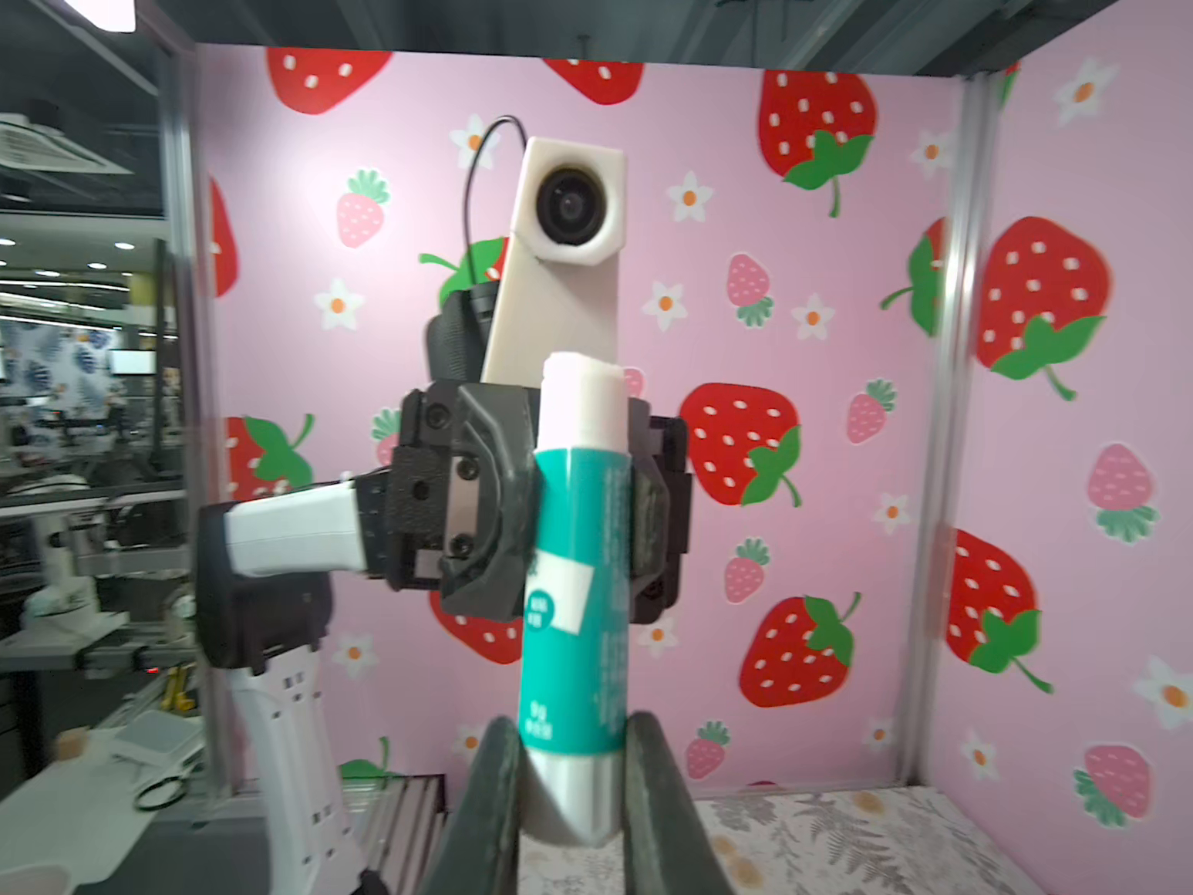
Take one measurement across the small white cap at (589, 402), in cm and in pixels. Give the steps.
Actual size ≈ 1.7 cm
Opposite edges: (541, 401), (627, 403)
Apparent size = √((627 - 541)² + (403 - 401)²) = 86 px
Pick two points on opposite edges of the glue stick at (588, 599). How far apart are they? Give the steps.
Actual size ≈ 1.9 cm
Opposite edges: (525, 596), (629, 601)
Apparent size = √((629 - 525)² + (601 - 596)²) = 104 px
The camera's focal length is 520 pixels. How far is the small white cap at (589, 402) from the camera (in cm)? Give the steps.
Depth = focal length × actual size / apparent size = 520 × 1.7 / 86 = 10.3 cm
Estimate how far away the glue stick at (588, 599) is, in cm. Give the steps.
Depth = focal length × actual size / apparent size = 520 × 1.9 / 104 = 9.5 cm
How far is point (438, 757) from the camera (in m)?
0.782
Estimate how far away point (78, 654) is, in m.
1.067
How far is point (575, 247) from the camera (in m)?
0.198
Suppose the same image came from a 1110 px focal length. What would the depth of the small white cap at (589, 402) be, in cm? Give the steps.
Depth = focal length × actual size / apparent size = 1110 × 1.7 / 86 = 21.9 cm
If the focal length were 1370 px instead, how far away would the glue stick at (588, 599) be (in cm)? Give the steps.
Depth = focal length × actual size / apparent size = 1370 × 1.9 / 104 = 25.0 cm
